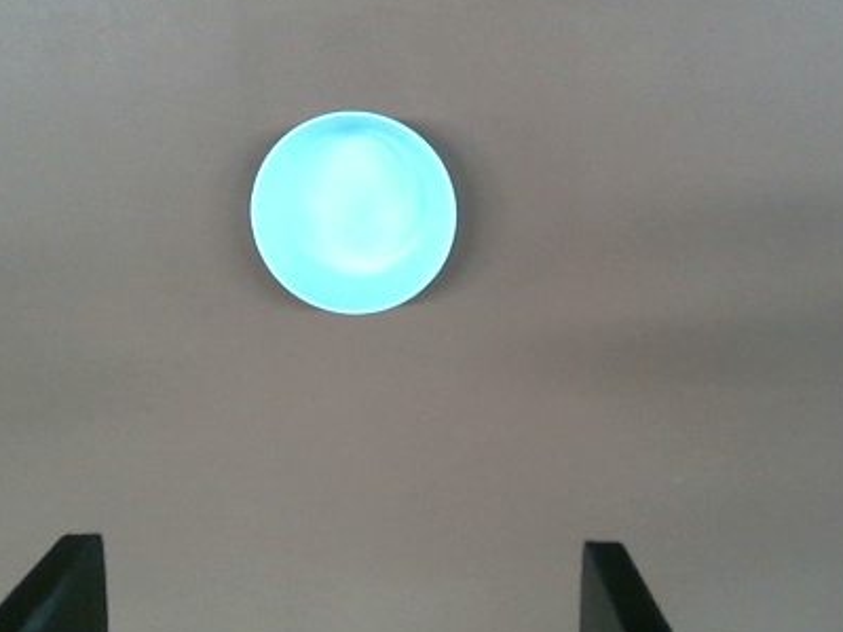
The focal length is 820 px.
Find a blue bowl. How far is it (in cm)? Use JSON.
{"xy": [351, 214], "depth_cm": 51.9}
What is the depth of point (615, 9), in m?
0.486
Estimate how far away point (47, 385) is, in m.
0.551
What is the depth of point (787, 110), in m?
0.497
